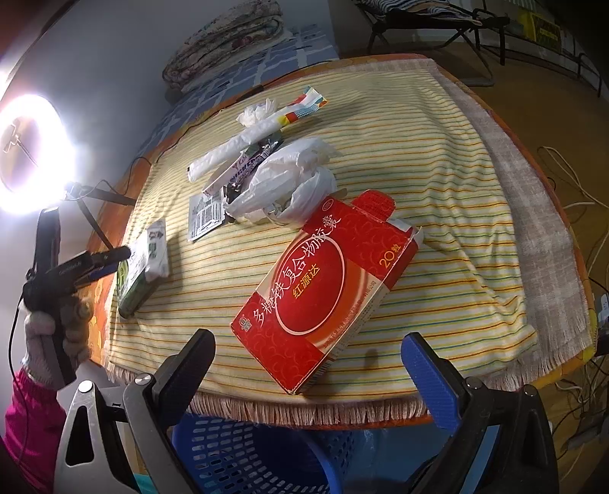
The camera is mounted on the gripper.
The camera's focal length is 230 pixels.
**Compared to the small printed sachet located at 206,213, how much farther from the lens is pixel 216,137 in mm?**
87 millimeters

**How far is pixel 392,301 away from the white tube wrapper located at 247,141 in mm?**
248 millimeters

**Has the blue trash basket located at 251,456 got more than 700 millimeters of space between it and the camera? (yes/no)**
No

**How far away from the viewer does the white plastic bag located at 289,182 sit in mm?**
178 millimeters

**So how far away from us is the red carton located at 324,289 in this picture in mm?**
160 millimeters

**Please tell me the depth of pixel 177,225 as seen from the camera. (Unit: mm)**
292 millimeters

